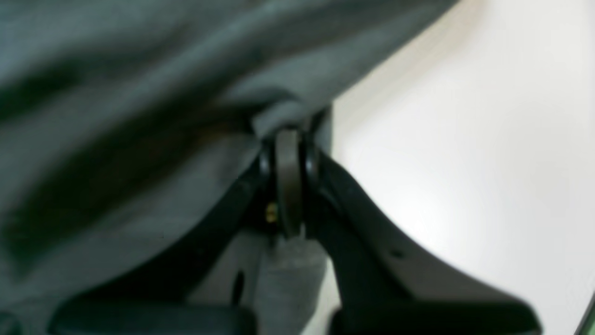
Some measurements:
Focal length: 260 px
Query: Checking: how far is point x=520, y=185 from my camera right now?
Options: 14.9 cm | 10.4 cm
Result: 14.9 cm
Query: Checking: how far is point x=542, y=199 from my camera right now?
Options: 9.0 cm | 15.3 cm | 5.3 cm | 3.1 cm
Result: 15.3 cm
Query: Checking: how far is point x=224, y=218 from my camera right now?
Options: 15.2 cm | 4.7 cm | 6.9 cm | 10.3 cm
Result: 6.9 cm
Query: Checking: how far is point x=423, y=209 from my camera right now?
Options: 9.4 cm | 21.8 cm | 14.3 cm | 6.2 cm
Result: 14.3 cm
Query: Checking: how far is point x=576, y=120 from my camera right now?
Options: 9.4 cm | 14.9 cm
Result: 14.9 cm
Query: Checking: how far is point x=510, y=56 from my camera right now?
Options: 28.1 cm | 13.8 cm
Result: 13.8 cm
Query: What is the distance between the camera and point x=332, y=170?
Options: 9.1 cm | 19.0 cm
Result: 9.1 cm
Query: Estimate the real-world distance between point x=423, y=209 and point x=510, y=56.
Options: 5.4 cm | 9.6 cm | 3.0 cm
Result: 9.6 cm
